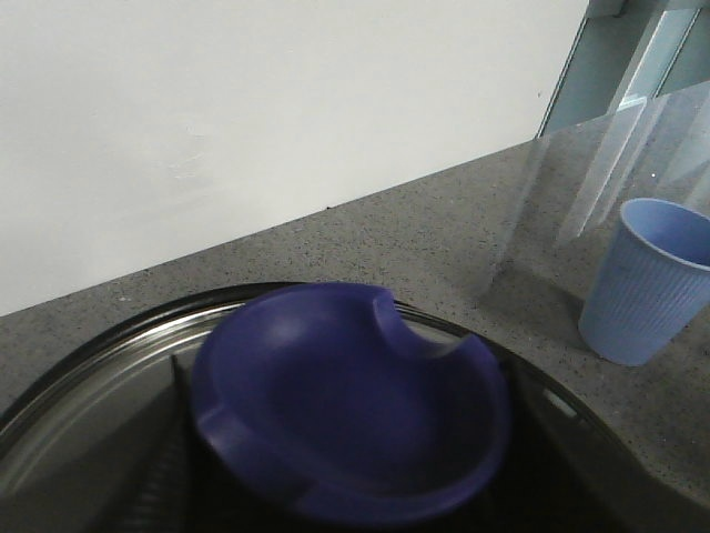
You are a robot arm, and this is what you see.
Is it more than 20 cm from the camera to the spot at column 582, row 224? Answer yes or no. Yes
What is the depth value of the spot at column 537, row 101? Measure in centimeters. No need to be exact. About 65 cm from the camera.
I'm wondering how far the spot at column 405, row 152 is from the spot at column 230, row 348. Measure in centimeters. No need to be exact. It comes to 44 cm.
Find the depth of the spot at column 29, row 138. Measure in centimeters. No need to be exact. 29 cm or so.
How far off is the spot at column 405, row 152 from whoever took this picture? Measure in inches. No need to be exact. About 21 in.
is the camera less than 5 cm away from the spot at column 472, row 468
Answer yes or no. No
